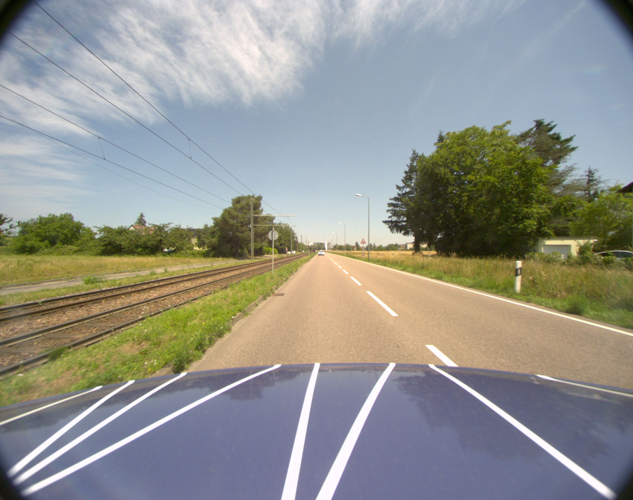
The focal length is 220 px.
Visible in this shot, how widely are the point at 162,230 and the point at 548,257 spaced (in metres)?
61.0

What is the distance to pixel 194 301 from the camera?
826 cm

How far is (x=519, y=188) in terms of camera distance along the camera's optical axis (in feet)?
64.1

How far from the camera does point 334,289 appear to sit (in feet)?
30.5

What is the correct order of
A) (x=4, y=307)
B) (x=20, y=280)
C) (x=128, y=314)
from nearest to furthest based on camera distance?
(x=128, y=314) < (x=4, y=307) < (x=20, y=280)

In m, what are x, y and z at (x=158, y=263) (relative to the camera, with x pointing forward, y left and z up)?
(24.51, 17.52, -1.21)

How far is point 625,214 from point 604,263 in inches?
444

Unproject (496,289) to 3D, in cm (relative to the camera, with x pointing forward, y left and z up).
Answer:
(769, -619, -128)

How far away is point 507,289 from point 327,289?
6.27m

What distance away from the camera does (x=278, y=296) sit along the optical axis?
830 centimetres

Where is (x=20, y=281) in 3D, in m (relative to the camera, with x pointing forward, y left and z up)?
(13.36, 17.88, -1.74)

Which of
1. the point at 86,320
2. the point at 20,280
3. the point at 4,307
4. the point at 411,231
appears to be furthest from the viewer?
the point at 411,231

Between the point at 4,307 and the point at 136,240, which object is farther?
the point at 136,240

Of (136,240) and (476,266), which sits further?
(136,240)

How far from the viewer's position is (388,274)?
45.9ft

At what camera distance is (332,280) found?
12.2 metres

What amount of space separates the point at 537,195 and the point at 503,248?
225 inches

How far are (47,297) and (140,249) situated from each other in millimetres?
61029

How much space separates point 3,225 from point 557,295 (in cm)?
10223

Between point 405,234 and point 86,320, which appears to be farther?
point 405,234

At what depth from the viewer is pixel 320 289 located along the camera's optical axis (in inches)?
370

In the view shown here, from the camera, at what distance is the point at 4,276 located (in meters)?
13.0

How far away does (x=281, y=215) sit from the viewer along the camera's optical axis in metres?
36.8
